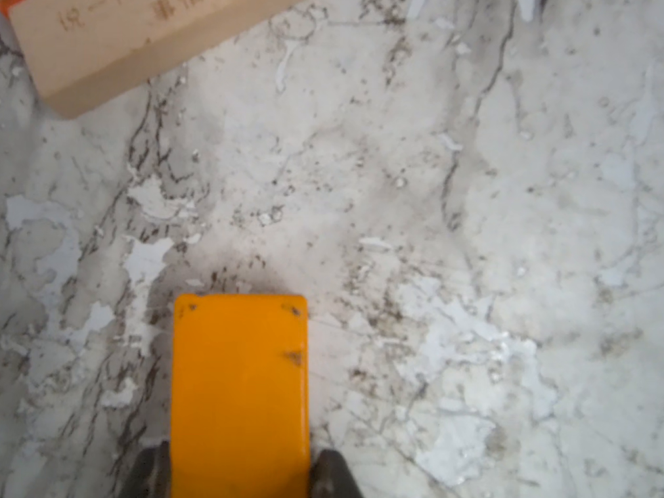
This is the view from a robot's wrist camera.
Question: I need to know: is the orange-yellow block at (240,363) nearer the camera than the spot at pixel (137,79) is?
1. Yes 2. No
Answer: 1. Yes

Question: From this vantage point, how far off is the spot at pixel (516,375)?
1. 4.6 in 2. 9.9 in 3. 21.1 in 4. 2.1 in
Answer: 1. 4.6 in

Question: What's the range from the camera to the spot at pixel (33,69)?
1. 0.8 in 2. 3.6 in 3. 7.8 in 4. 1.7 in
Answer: 2. 3.6 in

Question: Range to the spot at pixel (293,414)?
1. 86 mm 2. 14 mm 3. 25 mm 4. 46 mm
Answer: 1. 86 mm

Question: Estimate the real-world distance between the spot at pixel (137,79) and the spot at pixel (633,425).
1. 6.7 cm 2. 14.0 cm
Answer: 2. 14.0 cm

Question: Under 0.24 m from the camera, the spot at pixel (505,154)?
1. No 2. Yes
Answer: 2. Yes

